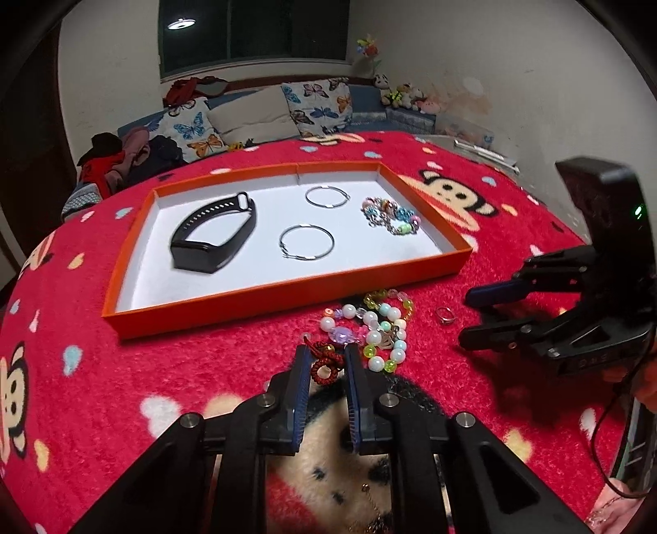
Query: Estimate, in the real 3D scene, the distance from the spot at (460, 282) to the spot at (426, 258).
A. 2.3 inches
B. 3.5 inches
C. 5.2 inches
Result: A
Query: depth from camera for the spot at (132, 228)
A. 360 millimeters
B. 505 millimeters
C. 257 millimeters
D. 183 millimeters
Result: D
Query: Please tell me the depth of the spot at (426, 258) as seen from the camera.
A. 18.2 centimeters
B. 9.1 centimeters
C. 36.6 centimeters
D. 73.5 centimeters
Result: A
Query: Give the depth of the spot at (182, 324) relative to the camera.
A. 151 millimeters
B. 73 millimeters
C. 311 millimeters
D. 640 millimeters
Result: A
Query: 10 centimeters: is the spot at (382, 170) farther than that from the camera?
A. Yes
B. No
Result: A
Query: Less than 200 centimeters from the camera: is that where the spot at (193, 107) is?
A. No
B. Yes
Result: B
